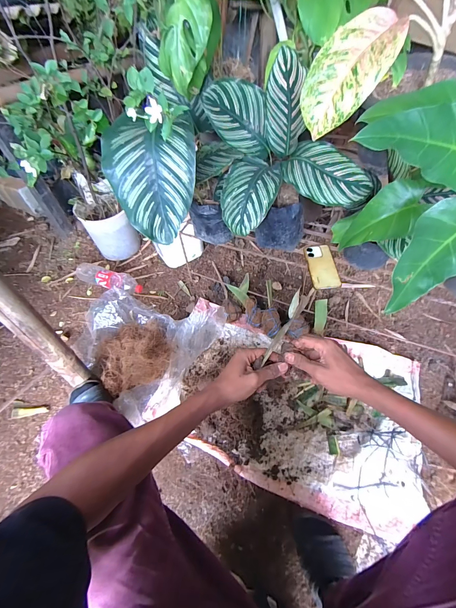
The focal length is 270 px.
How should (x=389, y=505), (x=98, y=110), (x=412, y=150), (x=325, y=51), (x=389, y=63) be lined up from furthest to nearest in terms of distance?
1. (x=389, y=505)
2. (x=98, y=110)
3. (x=325, y=51)
4. (x=389, y=63)
5. (x=412, y=150)

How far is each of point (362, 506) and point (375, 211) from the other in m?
0.722

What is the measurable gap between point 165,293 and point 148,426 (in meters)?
0.881

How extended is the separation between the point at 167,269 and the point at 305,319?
67.9cm

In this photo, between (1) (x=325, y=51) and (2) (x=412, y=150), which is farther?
(1) (x=325, y=51)

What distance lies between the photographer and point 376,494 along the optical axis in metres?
0.713

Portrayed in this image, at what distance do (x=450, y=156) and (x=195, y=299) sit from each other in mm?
908

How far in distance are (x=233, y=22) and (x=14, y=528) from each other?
5.486 feet

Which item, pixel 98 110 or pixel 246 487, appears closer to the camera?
pixel 98 110

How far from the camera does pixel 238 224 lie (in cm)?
66.0

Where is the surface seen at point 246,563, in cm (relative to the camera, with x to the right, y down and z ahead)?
(4.5, 61.9, 64.9)

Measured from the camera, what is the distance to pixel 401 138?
37.4 cm

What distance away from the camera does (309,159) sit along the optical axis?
0.616m

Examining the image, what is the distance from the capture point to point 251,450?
784 mm

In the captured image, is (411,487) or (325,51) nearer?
(325,51)

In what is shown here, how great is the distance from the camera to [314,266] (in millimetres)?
822

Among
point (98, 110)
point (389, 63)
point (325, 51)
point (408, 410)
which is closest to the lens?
point (408, 410)

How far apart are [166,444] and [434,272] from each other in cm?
47.2

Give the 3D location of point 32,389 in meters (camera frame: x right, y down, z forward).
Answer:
(-0.680, 0.296, 0.946)

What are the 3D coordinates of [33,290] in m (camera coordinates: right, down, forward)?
(-0.901, -0.064, 1.260)

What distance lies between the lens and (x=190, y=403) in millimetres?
401

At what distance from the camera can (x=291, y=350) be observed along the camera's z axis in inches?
17.58

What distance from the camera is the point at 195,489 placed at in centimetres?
74.0
